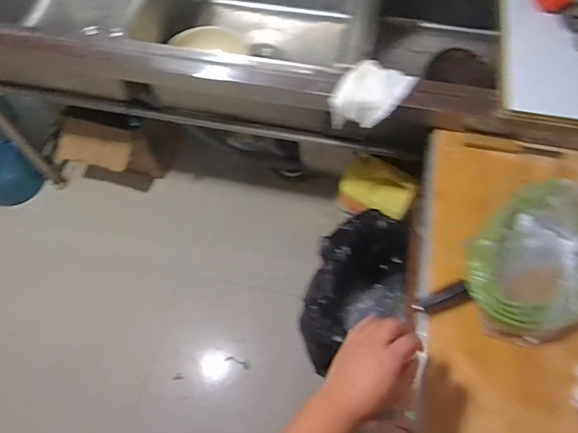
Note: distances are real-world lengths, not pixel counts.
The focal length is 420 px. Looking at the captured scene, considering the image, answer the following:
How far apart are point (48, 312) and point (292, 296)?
884 mm

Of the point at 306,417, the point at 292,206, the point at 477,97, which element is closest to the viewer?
the point at 306,417

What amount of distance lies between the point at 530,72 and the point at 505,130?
7.88 inches

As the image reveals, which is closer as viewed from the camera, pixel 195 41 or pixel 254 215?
pixel 195 41

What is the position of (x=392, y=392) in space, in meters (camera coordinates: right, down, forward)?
(0.108, 0.184, 0.442)

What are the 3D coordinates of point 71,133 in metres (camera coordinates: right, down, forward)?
(-0.722, -0.276, 1.359)

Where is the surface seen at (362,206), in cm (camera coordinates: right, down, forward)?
(21.4, -3.0, 122.9)

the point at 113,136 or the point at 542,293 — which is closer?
the point at 542,293

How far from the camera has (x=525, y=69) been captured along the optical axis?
864mm

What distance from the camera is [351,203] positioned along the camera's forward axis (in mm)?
1268

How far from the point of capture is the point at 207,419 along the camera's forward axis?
4.404 feet

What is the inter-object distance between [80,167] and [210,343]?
825mm

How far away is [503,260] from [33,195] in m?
1.560

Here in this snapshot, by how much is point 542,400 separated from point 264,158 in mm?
1123

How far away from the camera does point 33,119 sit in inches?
57.86

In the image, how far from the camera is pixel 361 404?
43.0 centimetres

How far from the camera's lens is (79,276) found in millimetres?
1531

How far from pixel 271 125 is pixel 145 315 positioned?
2.787 feet

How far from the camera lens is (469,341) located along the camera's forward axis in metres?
0.624

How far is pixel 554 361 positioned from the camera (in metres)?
0.621

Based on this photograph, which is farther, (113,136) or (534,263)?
(113,136)

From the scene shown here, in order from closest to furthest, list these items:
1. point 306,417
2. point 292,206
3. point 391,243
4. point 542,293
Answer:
point 306,417 → point 542,293 → point 391,243 → point 292,206

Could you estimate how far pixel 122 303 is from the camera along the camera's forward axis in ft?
4.857
